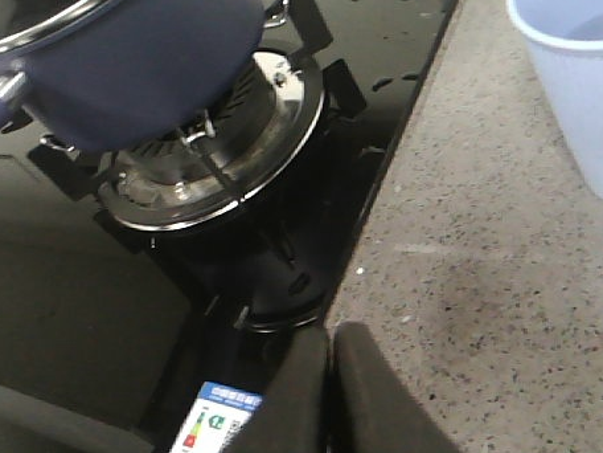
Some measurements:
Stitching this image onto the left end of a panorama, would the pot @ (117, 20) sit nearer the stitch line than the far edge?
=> no
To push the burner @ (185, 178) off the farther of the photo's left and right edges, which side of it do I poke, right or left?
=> left
